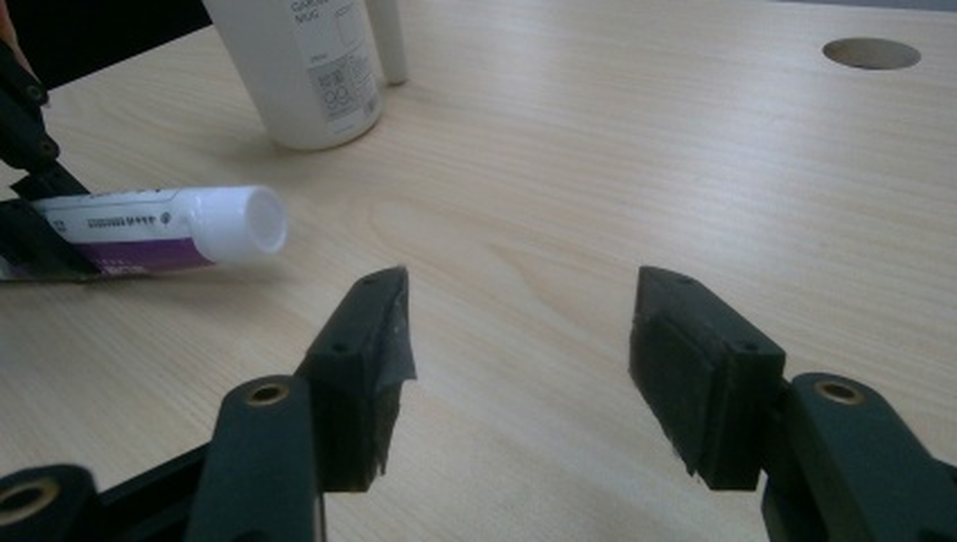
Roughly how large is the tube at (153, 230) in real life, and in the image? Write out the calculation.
Actual size ≈ 9.0 cm
Edges: (64, 238), (287, 220)
Size in the image = √((287 − 64)² + (238 − 220)²) = 224 px
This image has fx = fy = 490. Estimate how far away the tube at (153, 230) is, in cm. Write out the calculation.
Depth = focal length × actual size / size in the image = 490 × 9.0 / 224 = 19.7 cm
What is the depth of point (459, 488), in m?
0.14
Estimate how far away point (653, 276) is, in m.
0.09
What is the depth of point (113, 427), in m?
0.16
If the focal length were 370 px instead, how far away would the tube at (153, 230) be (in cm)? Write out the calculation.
Depth = focal length × actual size / size in the image = 370 × 9.0 / 224 = 14.9 cm
